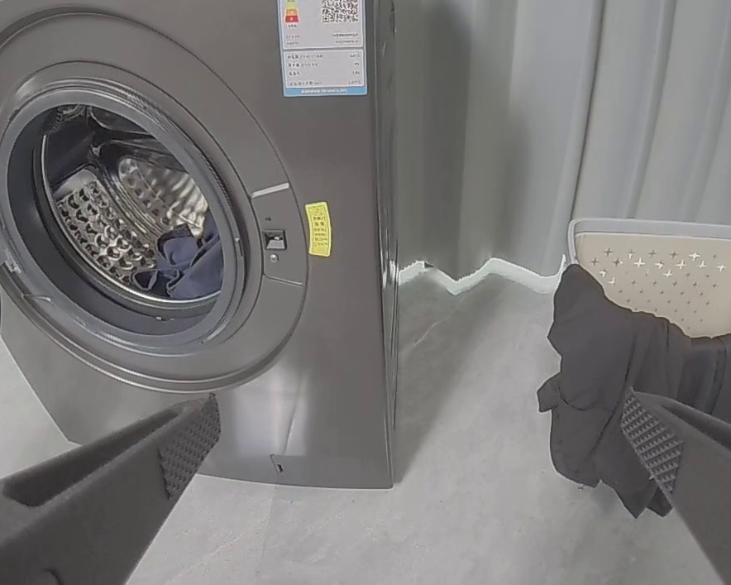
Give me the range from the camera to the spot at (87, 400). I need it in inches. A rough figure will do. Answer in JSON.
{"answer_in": 25}
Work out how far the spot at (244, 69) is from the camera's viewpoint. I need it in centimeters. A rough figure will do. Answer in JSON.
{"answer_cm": 31}
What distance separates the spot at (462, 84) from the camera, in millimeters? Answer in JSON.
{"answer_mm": 792}
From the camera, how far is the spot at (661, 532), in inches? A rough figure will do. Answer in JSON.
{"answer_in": 22}
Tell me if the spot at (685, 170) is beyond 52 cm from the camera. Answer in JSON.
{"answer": true}
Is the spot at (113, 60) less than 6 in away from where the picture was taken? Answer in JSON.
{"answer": false}
